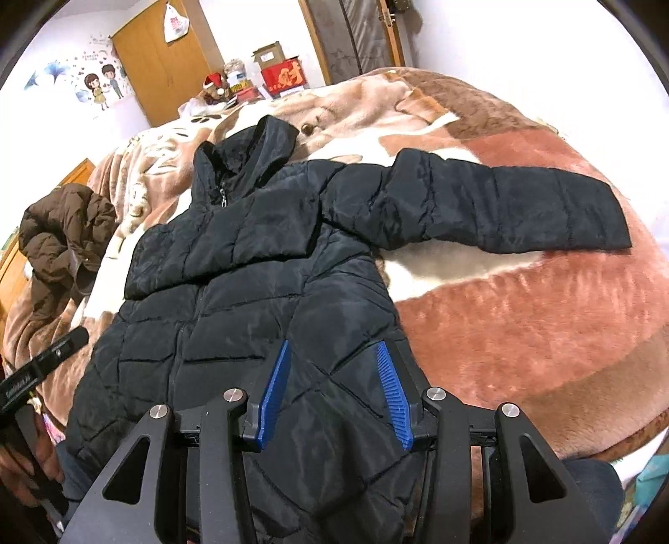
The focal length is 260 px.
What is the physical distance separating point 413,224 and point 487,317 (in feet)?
0.40

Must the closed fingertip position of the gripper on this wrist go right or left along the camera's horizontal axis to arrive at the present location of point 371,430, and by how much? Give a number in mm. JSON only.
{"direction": "right", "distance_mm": 26}

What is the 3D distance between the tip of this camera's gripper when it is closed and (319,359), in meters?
0.08

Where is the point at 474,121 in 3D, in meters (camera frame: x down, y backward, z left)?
(-0.329, -0.396, -0.292)

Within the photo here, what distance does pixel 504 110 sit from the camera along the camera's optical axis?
1.274 feet

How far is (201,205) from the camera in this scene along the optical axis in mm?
458

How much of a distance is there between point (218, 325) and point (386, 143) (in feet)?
1.45

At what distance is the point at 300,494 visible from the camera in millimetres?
134

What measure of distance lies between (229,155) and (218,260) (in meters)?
0.38

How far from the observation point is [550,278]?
206mm

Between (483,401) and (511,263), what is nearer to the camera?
(483,401)

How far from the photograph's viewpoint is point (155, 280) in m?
0.36

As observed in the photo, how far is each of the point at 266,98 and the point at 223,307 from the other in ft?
8.58

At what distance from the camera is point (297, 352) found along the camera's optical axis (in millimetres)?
218

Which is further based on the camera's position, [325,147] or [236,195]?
[325,147]

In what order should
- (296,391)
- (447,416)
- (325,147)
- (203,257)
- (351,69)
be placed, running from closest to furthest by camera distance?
1. (447,416)
2. (296,391)
3. (203,257)
4. (325,147)
5. (351,69)

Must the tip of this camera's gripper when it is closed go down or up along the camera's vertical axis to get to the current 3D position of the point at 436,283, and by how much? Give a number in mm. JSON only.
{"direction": "up", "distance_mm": 33}

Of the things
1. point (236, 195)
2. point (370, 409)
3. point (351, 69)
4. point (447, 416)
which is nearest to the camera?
point (447, 416)

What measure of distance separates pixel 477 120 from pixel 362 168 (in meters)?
0.30

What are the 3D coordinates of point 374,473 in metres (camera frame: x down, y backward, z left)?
(0.129, -0.135, -0.028)

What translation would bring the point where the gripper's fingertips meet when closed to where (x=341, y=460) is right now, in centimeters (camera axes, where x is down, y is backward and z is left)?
(8.7, -1.6, -0.5)

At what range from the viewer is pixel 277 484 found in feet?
0.47

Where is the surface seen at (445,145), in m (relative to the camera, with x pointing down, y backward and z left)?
(-0.243, -0.384, -0.203)

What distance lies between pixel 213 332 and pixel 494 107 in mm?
697

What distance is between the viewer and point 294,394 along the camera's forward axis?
0.19m

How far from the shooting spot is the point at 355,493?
127mm
